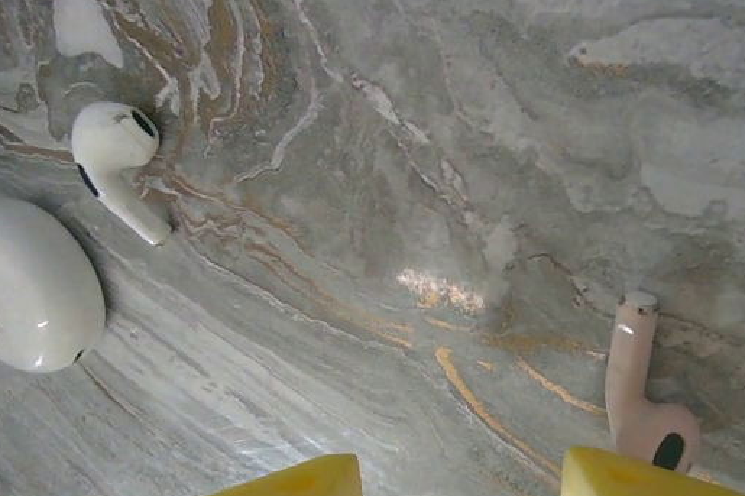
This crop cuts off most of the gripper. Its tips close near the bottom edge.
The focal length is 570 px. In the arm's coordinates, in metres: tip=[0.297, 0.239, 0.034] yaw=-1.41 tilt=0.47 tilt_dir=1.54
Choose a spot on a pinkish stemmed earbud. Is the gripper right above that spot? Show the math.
Pinkish stemmed earbud: at (637, 394)
Where the gripper would land: (508, 411)
Error right in the image ≈ 0.023 m
Error up in the image ≈ 0.011 m
Image right, in the arm's axes = (cos(yaw), sin(yaw)) = (cos(-1.41), sin(-1.41)) = (0.160, -0.987)
Image up, in the arm's axes = (-sin(yaw), cos(yaw)) = (0.987, 0.160)
Move = error right · image right + error up · image up = 0.023 · (0.160, -0.987) + 0.011 · (0.987, 0.160) = (0.015, -0.021) m
New position = tip + move = (0.297, 0.239) + (0.015, -0.021) = (0.312, 0.218) m
Length of the move = √(0.015² + (-0.021)²) = 0.026 m
Lined up (within 0.02 m)? 0.026 ≥ 0.02, so no
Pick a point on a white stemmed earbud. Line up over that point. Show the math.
White stemmed earbud: at (110, 159)
Where the gripper would land: (508, 411)
Error right in the image ≈ -0.086 m
Error up in the image ≈ 0.047 m
Image right, in the arm's axes = (cos(yaw), sin(yaw)) = (cos(-1.41), sin(-1.41)) = (0.160, -0.987)
Image up, in the arm's axes = (-sin(yaw), cos(yaw)) = (0.987, 0.160)
Move = error right · image right + error up · image up = -0.086 · (0.160, -0.987) + 0.047 · (0.987, 0.160) = (0.033, 0.092) m
New position = tip + move = (0.297, 0.239) + (0.033, 0.092) = (0.330, 0.331) m
Length of the move = √(0.033² + 0.092²) = 0.098 m
Lined up before the move (within 0.02 m)? 0.098 ≥ 0.02, so no
